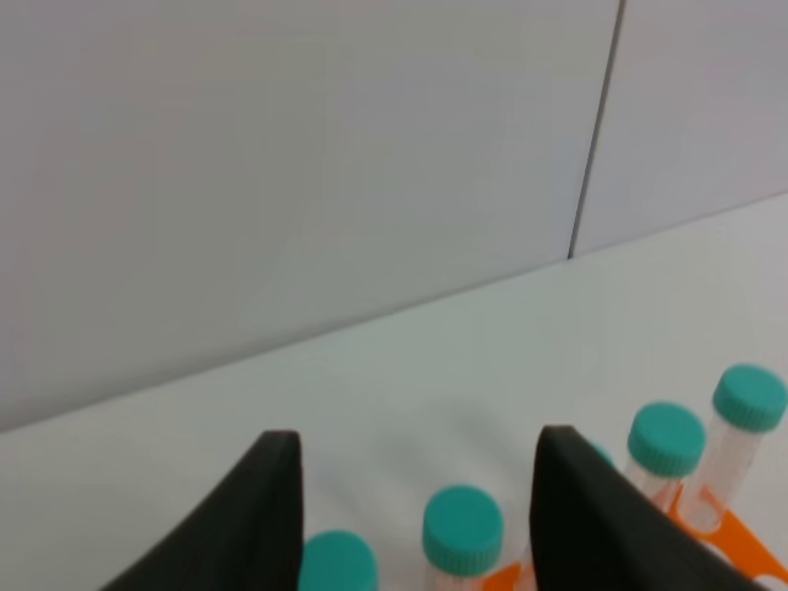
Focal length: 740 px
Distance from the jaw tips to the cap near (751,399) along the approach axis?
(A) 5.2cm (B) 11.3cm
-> (B)
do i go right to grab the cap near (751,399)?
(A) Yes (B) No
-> (A)
